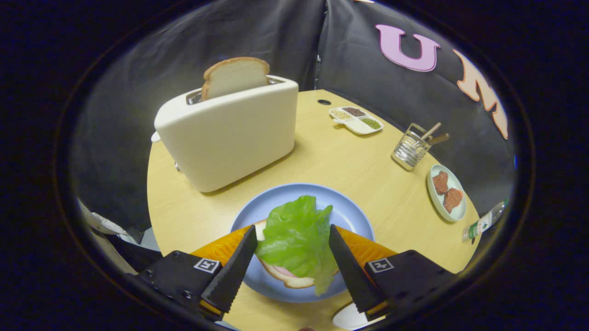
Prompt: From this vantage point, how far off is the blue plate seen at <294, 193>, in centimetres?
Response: About 23.3 centimetres from the camera.

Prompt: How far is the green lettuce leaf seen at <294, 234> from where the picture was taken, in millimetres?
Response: Roughly 146 millimetres.

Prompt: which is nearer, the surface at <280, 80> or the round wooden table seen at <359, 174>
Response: Going with the surface at <280, 80>.

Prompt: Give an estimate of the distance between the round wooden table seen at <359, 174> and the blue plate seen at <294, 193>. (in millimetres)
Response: The distance is about 154 millimetres.

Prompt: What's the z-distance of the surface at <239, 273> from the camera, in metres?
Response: Looks like 0.077 metres.

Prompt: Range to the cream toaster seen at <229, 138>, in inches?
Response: Its depth is about 7.0 inches.

